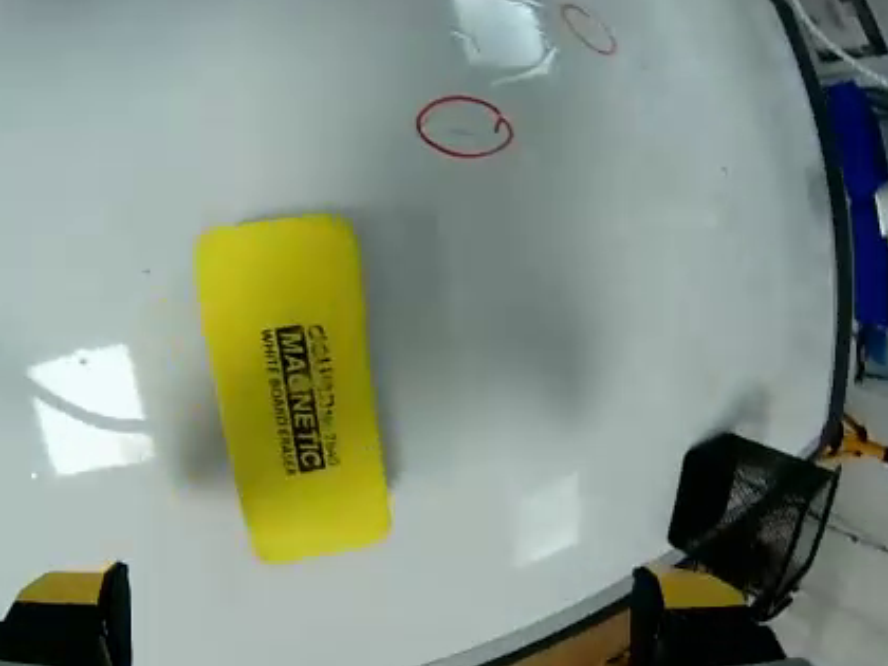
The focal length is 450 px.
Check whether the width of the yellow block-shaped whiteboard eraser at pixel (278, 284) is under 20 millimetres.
no
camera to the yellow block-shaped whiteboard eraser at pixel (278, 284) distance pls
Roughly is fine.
The camera is 0.12 metres from the yellow block-shaped whiteboard eraser at pixel (278, 284).
